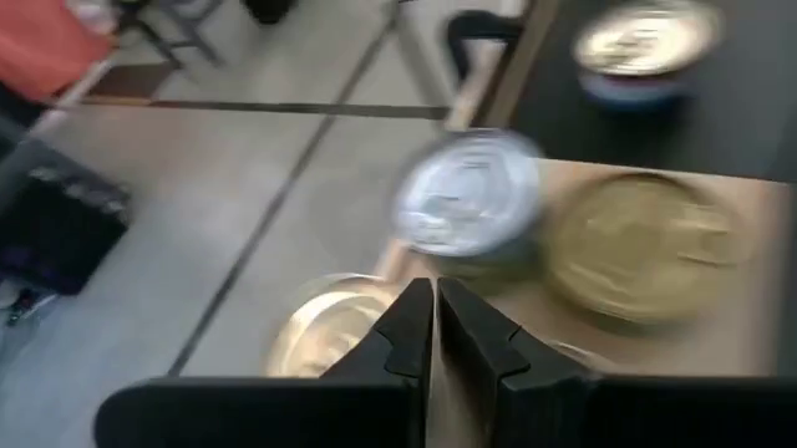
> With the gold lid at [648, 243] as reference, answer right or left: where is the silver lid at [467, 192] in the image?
left
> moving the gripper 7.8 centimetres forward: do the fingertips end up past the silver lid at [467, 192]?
no
